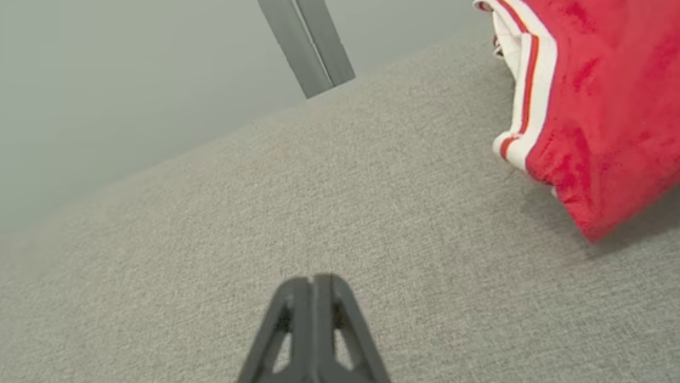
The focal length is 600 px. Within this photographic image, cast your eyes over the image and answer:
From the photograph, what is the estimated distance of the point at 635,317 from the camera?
7.69 inches

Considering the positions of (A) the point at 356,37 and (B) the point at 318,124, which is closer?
(B) the point at 318,124

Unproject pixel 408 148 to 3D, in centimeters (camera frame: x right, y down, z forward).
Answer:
(3.6, -2.2, 32.0)

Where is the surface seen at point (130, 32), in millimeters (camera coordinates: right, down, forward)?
(-221, -169, 631)

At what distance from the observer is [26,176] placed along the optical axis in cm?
70.4

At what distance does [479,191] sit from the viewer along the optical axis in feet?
0.888

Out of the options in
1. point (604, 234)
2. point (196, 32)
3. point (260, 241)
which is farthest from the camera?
point (196, 32)

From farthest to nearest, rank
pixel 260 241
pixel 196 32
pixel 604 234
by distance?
pixel 196 32 > pixel 260 241 > pixel 604 234

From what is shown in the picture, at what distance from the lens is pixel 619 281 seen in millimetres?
208

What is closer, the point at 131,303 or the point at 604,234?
the point at 604,234

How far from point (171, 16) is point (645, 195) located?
0.537 meters

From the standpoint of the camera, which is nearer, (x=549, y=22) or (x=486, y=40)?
(x=549, y=22)

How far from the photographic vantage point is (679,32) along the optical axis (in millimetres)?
219

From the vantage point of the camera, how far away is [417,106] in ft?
1.167

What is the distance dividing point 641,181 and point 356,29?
1.653 feet

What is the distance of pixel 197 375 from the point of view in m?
0.243

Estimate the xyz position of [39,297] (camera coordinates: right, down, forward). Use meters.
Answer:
(-0.185, 0.065, 0.350)

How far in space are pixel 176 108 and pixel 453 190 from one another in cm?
47.8

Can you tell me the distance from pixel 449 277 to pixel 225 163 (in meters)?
0.213

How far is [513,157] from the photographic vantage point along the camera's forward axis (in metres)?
0.229

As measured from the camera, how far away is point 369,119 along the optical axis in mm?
367

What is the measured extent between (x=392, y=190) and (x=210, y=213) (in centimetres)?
11.3

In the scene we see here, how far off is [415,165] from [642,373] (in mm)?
151
